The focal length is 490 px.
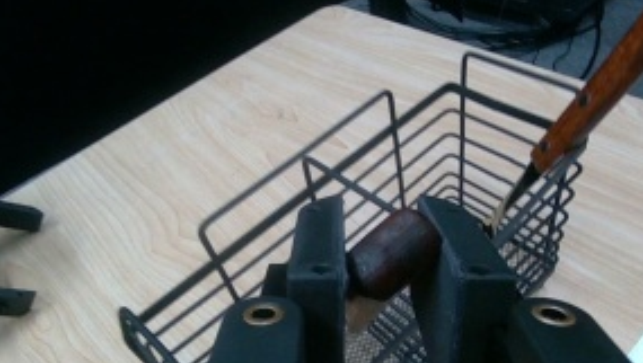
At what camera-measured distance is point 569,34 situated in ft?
5.187

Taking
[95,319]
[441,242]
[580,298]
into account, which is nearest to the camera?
[441,242]

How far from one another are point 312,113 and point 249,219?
0.142 metres

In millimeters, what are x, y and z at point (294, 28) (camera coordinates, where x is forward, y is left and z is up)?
(634, 34, 193)

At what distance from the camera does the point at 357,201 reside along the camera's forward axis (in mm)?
394

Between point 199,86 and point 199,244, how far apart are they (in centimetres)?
24.3

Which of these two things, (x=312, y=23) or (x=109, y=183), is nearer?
(x=109, y=183)

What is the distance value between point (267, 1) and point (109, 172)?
2.070 ft

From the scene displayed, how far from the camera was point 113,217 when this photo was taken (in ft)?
1.434

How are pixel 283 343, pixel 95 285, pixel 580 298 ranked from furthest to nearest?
1. pixel 95 285
2. pixel 580 298
3. pixel 283 343

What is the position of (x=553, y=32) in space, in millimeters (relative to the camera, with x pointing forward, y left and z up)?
(1586, -744, 475)

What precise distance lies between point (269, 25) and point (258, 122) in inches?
23.38

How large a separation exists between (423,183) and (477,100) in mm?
145

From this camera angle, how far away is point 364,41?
1.883 ft

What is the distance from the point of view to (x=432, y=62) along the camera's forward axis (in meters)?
0.516

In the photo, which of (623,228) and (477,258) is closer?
(477,258)

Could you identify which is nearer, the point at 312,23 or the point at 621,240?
the point at 621,240

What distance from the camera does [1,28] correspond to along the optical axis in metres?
0.683

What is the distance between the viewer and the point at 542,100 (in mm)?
439

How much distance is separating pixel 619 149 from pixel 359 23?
13.34 inches

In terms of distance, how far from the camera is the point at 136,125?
0.540 m

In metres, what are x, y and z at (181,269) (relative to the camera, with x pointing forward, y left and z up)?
(0.377, 0.108, -0.068)

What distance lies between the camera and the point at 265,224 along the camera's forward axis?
218 mm
